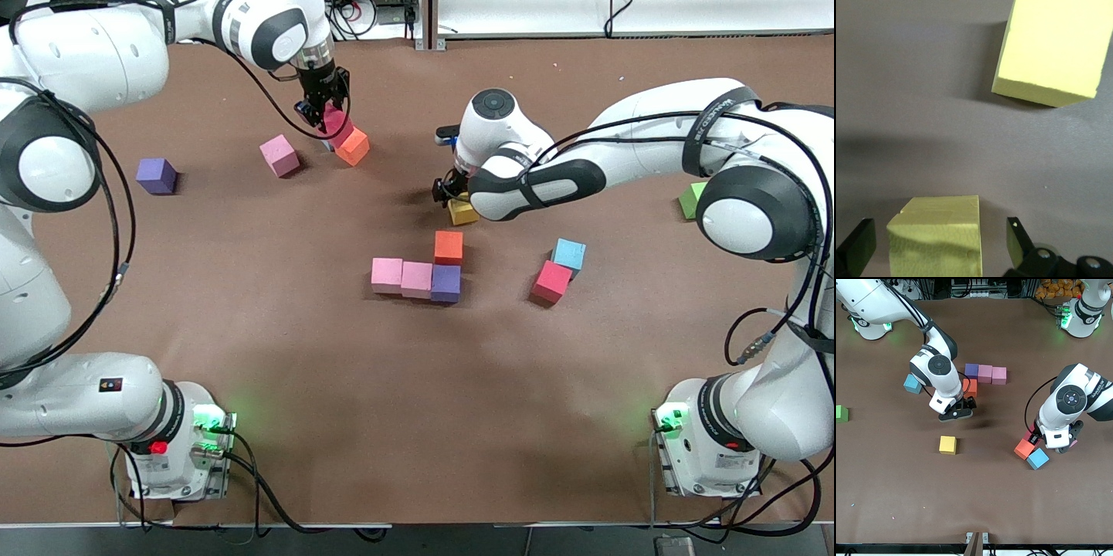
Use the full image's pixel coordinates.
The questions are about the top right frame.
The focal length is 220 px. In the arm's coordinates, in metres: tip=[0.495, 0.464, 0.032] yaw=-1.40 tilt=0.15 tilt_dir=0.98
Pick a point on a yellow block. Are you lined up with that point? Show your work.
Yellow block: pixel (935, 233)
Spot straight below the gripper: (941, 220)
Offset right in the image ≈ 0.000 m
Offset up in the image ≈ 0.002 m
Image right, in the arm's axes = (cos(yaw), sin(yaw)) = (cos(-1.40), sin(-1.40)) = (0.170, -0.985)
Image up, in the arm's axes = (-sin(yaw), cos(yaw)) = (0.985, 0.170)
Move = offset right * image right + offset up * image up = 0.000 * (0.170, -0.985) + 0.002 * (0.985, 0.170) = (0.002, 0.000) m
New position = tip + move = (0.495, 0.464) + (0.002, 0.000) = (0.497, 0.464) m
Distance to move = sqrt(0.002^2 + 0.000^2) = 0.002 m
Lined up (within 0.02 m)? 0.002 < 0.02, so yes
